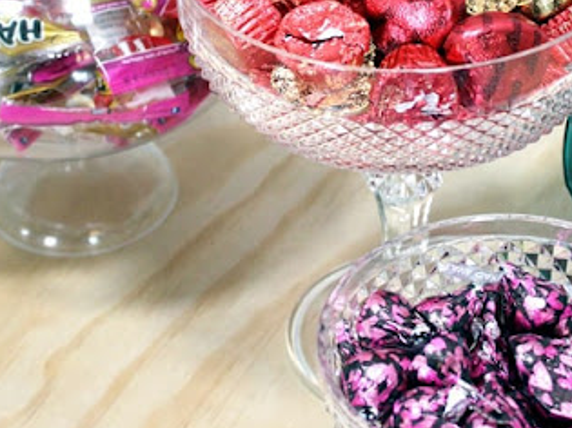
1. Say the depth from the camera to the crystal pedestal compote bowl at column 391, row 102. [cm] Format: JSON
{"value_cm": 72.6}
